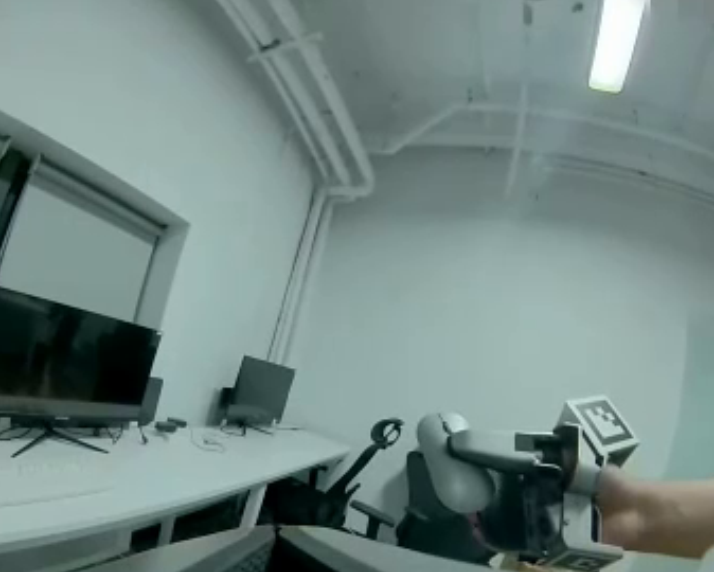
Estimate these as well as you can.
What is the true 3D distance from pixel <458, 287> to pixel <208, 261>? I need it in metres. Digits only.
Answer: 1.77
Report the depth value at pixel <60, 439>. I need it in metres. Digits only.
Answer: 0.67
Work out how far pixel <528, 443> is from the camera's viewpoint. I need it in metres. Digits only.
Answer: 0.26
How long would a straight line from pixel <518, 509> to pixel <202, 293> be? I need it in metres. Digits only.
Answer: 1.63
Could you estimate how far pixel <518, 509> is from the camera? I need it in metres. Digits only.
Answer: 0.24
Depth ordering question: pixel <458, 287> in front of pixel <208, 261> relative to the camera? (Y/N)
Answer: N
is pixel <445, 257> more distant from the lens than pixel <202, 293>
(Y/N)
Answer: Y
In the actual world, pixel <528, 443> is how far from pixel <60, 439>? I need it in metres. Digits only.
Answer: 1.23
